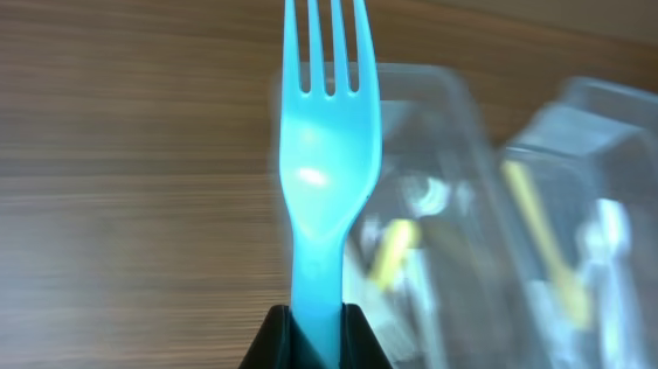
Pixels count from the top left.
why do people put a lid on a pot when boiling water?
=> The lid traps heat, so the water boils faster.
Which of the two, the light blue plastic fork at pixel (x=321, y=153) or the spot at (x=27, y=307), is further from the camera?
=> The spot at (x=27, y=307).
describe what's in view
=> A gripper holds a light blue fork over a wooden table, with blurry clear containers holding pale and yellow items behind it.
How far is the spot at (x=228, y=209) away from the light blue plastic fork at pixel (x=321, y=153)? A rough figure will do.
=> Approx. 21 centimetres.
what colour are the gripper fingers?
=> The gripper fingers are black.
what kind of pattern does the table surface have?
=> brown wood grain
